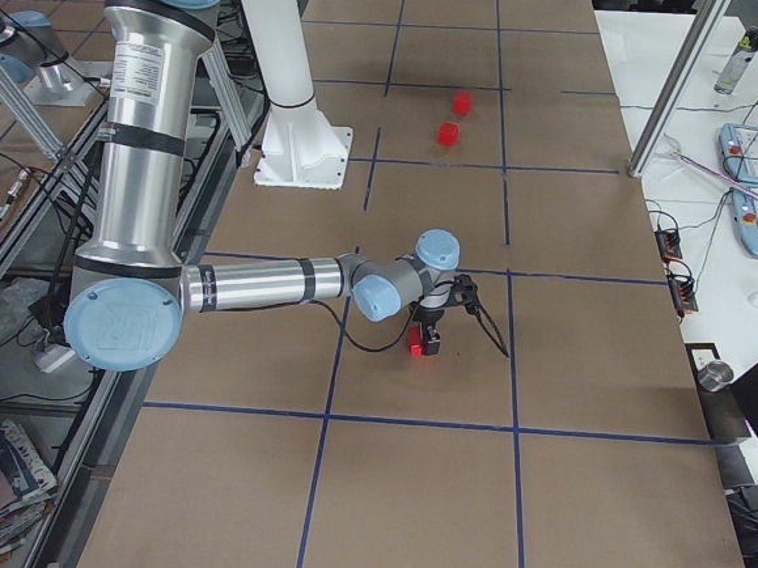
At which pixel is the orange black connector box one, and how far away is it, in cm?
(668, 240), 138.7 cm
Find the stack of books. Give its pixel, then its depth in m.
(28, 490), 1.521 m
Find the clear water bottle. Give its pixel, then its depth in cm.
(737, 64), 178.4 cm
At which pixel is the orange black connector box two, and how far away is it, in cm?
(681, 285), 129.7 cm
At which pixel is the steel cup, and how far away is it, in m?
(715, 376), 1.085 m
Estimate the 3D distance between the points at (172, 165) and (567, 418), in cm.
86.6
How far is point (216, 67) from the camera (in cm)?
123.3
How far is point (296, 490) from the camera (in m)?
0.941
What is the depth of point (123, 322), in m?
0.552
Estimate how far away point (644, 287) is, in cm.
121.2
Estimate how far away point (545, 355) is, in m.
1.108
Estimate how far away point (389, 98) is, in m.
1.660
